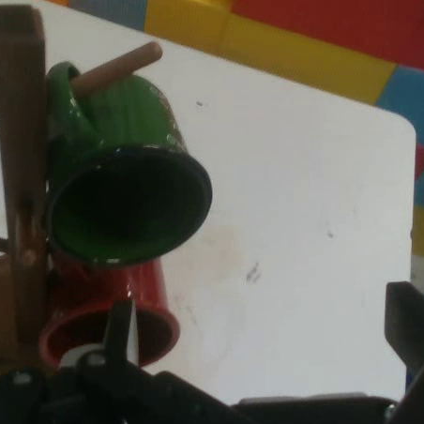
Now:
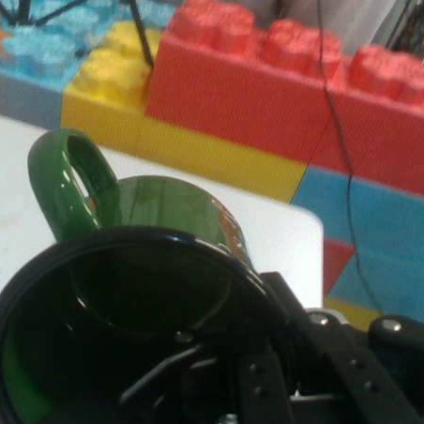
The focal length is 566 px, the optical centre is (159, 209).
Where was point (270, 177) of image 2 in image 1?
[356, 77]
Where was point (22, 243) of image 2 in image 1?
hidden
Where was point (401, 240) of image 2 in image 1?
out of view
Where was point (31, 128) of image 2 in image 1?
[127, 30]
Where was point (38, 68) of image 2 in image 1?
out of view
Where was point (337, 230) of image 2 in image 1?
[420, 132]
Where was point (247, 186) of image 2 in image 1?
[330, 86]
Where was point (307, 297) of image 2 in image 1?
[397, 201]
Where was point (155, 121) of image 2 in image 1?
[240, 18]
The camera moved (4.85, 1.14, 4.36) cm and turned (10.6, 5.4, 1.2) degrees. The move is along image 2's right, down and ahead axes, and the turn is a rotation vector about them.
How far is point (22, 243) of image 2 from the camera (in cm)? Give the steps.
Match in image 1: hidden, so can't triangulate
Depth ~ 58.9 cm
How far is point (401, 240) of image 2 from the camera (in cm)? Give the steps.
Match in image 1: out of view, so can't triangulate
Depth ~ 108.8 cm
